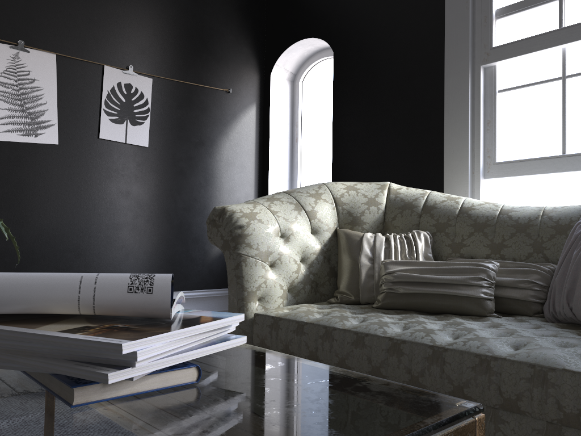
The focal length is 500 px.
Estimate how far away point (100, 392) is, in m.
0.67
